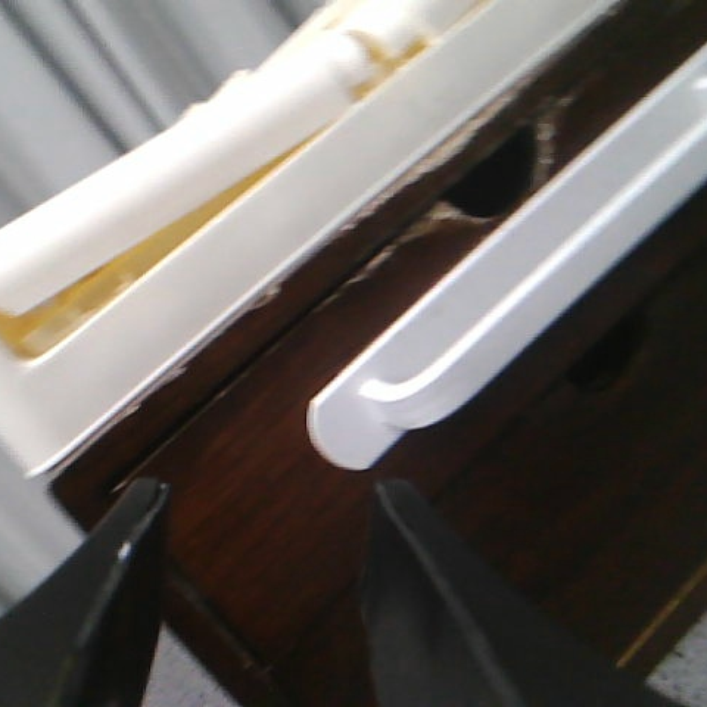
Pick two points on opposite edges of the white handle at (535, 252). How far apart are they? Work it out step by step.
Real size ≈ 3.2 cm
Endpoints: (507, 222), (577, 298)
Apparent size = √((577 − 507)² + (298 − 222)²) = 103 px
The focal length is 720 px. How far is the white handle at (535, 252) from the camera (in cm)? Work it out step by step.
Depth = focal length × real size ÷ apparent size = 720 × 3.2 ÷ 103 = 22.4 cm
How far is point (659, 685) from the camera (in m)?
0.270
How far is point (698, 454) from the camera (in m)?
0.273
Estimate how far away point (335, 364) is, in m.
0.234
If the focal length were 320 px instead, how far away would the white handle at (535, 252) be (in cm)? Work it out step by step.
Depth = focal length × real size ÷ apparent size = 320 × 3.2 ÷ 103 = 9.9 cm
